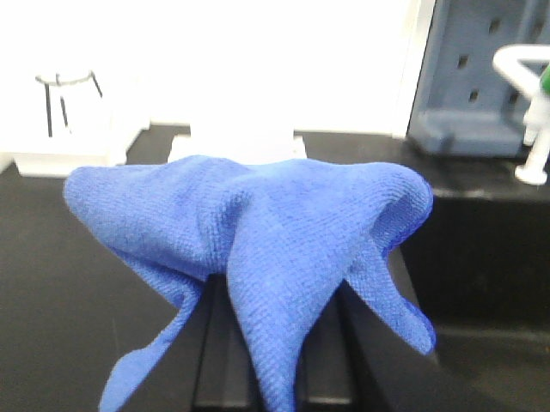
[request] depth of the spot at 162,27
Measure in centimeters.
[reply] 71.8 cm from the camera.
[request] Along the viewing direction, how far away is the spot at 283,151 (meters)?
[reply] I'd say 0.685 m.
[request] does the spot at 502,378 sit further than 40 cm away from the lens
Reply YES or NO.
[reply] YES
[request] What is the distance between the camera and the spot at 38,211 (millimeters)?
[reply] It's roughly 559 mm from the lens.
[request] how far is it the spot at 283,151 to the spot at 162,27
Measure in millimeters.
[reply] My estimate is 292 mm.
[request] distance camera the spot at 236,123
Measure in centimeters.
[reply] Estimated at 66.1 cm.
